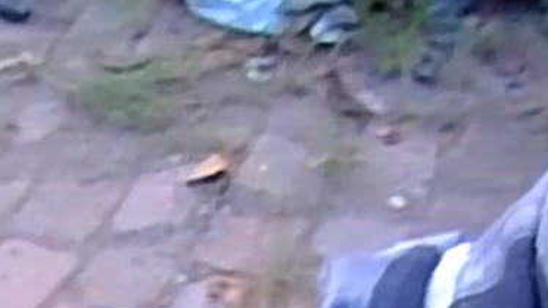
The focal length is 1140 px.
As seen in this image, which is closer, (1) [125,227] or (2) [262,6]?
(1) [125,227]

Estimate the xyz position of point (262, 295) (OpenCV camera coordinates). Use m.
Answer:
(-0.012, 0.152, 1.240)

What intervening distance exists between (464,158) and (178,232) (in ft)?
1.22

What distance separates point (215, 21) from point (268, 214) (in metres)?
0.40

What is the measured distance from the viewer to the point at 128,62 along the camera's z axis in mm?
1592

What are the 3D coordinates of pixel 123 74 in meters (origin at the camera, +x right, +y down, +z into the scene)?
(-0.208, -0.109, 1.551)

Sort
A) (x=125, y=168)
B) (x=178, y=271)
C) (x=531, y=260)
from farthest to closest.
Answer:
(x=125, y=168) > (x=178, y=271) > (x=531, y=260)

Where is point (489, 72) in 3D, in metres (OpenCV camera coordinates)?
(0.290, -0.109, 1.539)

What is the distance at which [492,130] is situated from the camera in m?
1.48

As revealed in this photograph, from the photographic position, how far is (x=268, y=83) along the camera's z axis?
60.06 inches

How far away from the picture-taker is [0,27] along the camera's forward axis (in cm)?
167.3

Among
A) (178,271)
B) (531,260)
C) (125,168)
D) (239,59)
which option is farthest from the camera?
(239,59)

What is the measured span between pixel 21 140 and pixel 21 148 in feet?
0.04

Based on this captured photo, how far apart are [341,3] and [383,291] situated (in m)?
1.21

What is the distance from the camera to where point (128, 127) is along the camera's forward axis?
4.777 ft

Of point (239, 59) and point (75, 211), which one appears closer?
point (75, 211)

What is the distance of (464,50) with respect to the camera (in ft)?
5.13

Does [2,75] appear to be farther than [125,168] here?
Yes

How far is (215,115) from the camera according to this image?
148.7 centimetres

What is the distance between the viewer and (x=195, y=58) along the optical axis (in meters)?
1.57

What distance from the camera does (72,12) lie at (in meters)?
1.72

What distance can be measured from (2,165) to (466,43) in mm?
646

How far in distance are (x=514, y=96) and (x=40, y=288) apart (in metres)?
0.67
